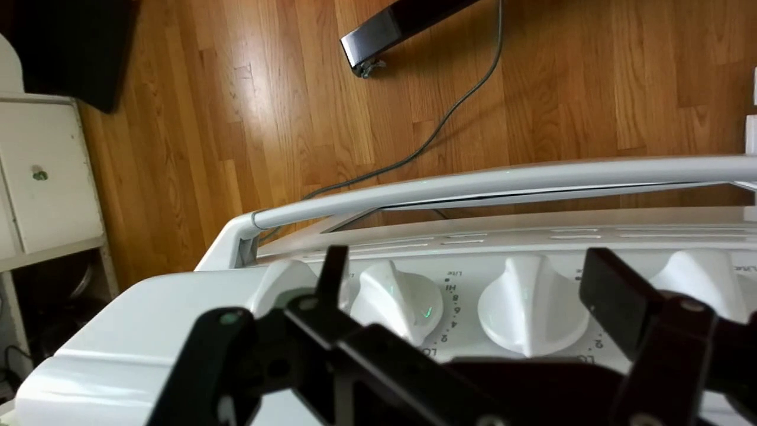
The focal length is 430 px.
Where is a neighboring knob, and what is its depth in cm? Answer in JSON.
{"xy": [532, 311], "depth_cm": 19.2}
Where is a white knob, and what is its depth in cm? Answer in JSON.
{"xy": [698, 274], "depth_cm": 18.1}
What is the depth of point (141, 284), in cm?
34.8
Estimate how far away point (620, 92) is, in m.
0.946
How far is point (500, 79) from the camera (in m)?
1.028
